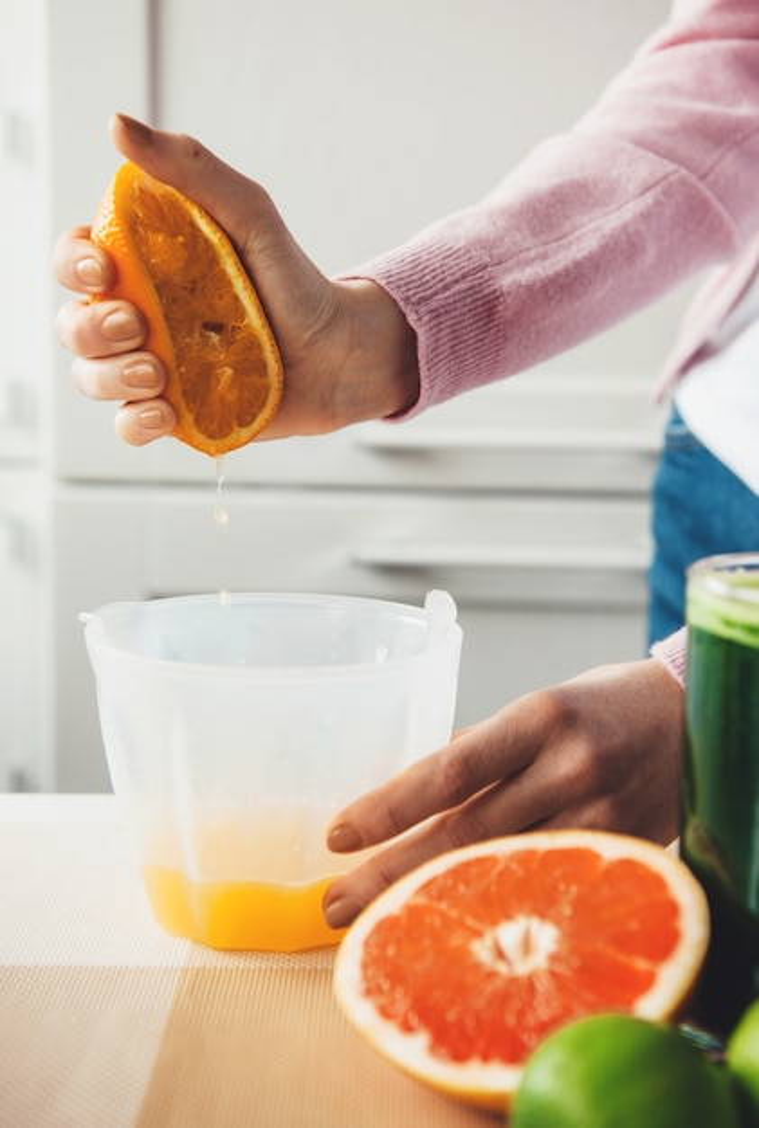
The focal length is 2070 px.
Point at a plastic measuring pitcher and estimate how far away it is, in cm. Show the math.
Position in the image: (262, 743)
Opposite edges: (150, 901), (366, 599)
Span in the image = √((366 − 150)² + (901 − 599)²) = 371 px
Real span ≈ 14.0 cm
Depth = focal length × real span ÷ span in the image = 2070 × 14.0 ÷ 371 = 78.1 cm
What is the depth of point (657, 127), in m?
1.109
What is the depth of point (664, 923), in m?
0.666
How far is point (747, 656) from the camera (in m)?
0.649
